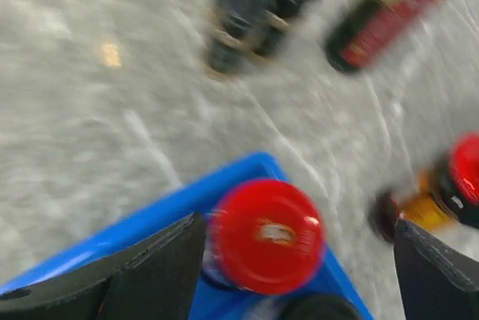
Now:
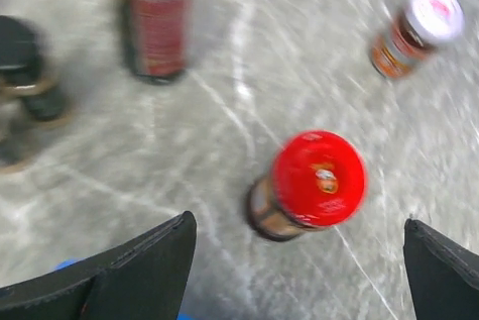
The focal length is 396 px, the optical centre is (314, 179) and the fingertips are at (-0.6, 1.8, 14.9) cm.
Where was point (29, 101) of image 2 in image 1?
[269, 32]
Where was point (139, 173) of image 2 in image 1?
[300, 128]
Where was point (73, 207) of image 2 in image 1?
[244, 127]
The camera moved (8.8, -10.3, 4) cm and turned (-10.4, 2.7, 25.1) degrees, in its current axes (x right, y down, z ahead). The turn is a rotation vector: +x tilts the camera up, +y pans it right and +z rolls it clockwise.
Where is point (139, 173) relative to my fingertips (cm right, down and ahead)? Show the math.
Same point in image 1: (300, 128)
Lens distortion: small
Corrected for the turn = (300, 128) rotated by (10.4, -2.7, -25.1) degrees = (244, 70)
Parallax in x = 244 - 139 = 105 px
Pixels from centre = 244 - 314 = -70 px
Depth = (focal length * move right - pixels from centre * move ahead) / parallax = (396 * 8.8 - (-70) * 4) / 105 = (3484.8 - (-280)) / 105 = 3764.8 / 105 = 35.9 cm
Right of the camera = (x - centre x) * depth / focal length = (139 - 314) * 35.9 / 396 = -15.9 cm
Down from the camera = (y - centre y) * depth / focal length = (173 - 179) * 35.9 / 396 = -0.5 cm
Offset = (right, down, depth) - fingertips = (-15.9, -0.5, 35.9) - (-0.6, 1.8, 14.9) = (-15.3, -2.3, 21.0) cm
If I closed now, would that point be between the fingertips? no
